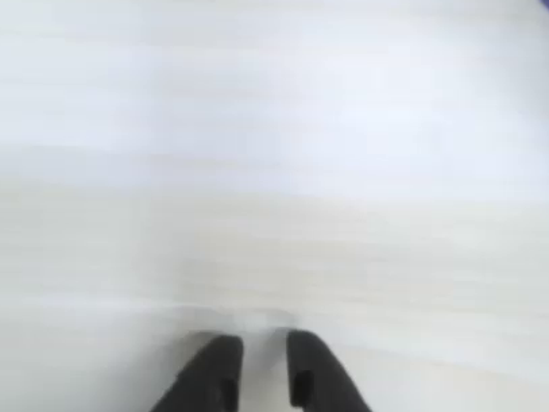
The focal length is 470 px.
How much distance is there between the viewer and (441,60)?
0.405ft

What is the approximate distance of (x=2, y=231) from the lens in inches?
4.22

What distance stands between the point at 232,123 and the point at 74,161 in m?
0.040

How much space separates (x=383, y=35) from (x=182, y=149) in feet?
0.186

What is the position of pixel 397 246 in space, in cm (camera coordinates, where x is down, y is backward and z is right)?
(1.0, -12.3, 3.0)

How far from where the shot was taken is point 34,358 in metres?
0.110

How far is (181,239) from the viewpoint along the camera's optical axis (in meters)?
0.114

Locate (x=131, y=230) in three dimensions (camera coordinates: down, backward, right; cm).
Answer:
(0.6, -11.2, -3.5)

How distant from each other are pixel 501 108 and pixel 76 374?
0.125 meters

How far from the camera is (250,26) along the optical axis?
0.116 m

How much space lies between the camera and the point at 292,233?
0.390 feet

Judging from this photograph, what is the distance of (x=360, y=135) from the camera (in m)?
0.121

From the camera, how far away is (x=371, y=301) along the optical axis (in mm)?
123

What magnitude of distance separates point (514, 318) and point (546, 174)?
0.119 feet

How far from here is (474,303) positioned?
12.6 cm

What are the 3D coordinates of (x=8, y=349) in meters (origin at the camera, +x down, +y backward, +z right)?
(0.036, -0.108, -0.066)

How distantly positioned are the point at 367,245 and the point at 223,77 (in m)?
0.055
